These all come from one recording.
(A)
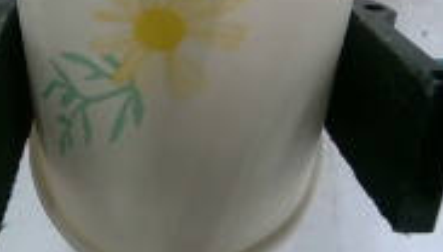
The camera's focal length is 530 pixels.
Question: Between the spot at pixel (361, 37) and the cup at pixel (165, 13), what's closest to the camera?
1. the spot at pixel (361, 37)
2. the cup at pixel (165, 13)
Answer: 2

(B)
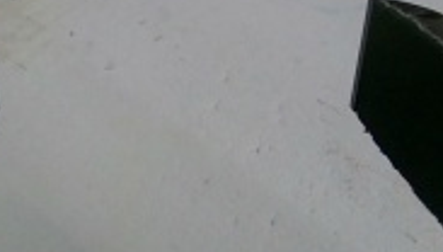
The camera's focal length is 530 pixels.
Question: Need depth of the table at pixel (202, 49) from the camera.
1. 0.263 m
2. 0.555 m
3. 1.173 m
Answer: 1

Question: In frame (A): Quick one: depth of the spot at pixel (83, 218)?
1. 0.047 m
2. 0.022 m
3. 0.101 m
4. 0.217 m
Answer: 3

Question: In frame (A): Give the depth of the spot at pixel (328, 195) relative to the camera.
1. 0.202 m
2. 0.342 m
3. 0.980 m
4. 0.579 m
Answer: 1

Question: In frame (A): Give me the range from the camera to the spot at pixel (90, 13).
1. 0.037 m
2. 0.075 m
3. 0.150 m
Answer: 2

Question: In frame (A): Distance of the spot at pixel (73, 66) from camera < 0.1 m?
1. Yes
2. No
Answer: 1

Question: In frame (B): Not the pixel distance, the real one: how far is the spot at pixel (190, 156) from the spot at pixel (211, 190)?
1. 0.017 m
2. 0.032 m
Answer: 1

